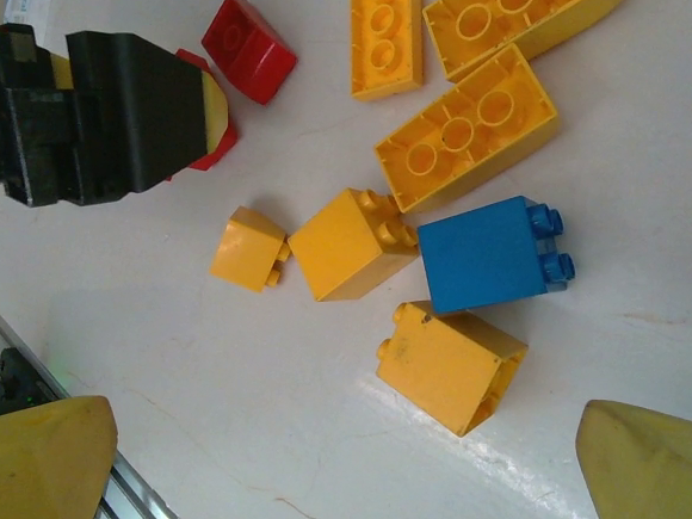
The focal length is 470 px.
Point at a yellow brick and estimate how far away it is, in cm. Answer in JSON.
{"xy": [350, 242], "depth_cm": 18.5}
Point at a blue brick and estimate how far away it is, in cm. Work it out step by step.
Pixel: (486, 254)
Opposite edges: (485, 207), (506, 301)
Size in pixels = sqrt((506 - 485)^2 + (301 - 207)^2) = 96 px
Physical size ≈ 3.1 cm
Distance from the camera = focal length * physical size / size in pixels = 470 * 3.1 / 96 = 15.2 cm
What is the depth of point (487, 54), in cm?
16.2
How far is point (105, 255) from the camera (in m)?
0.360
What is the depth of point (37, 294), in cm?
43.2
